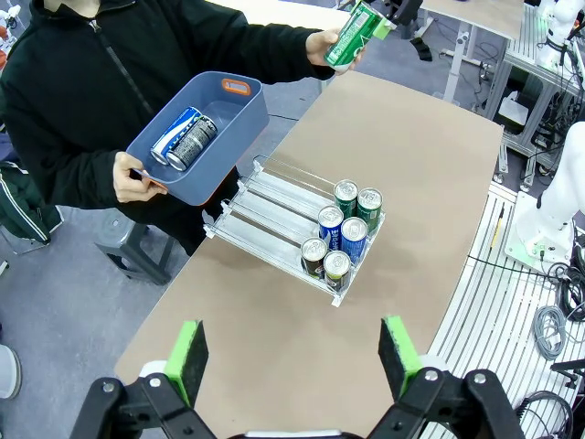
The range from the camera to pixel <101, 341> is 1608 mm.
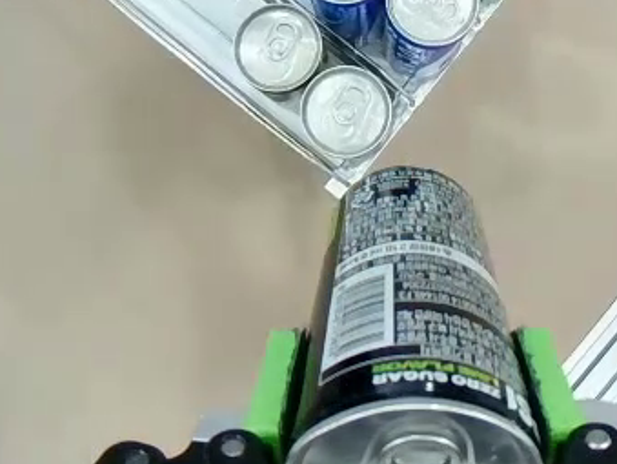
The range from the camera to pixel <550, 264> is 482 mm.
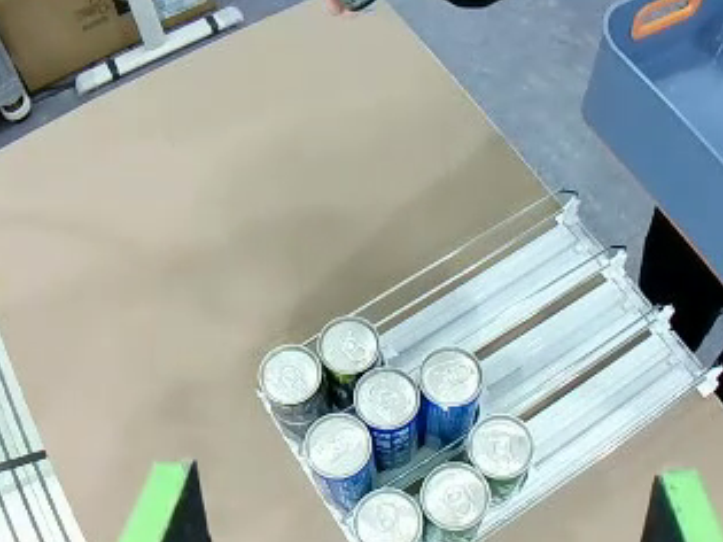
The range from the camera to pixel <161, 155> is 932 mm.
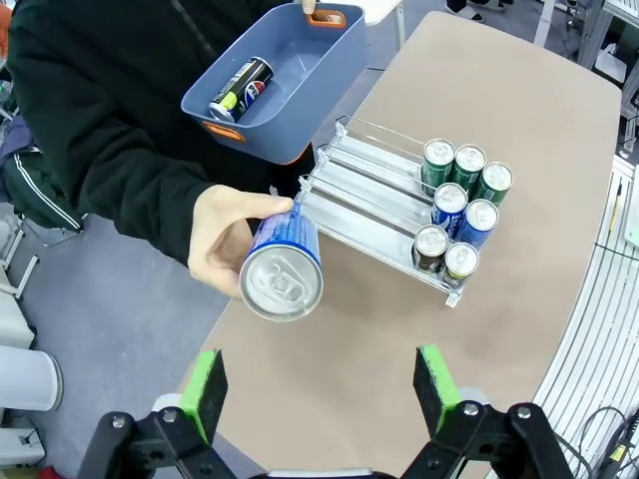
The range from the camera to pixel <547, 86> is 706 mm.
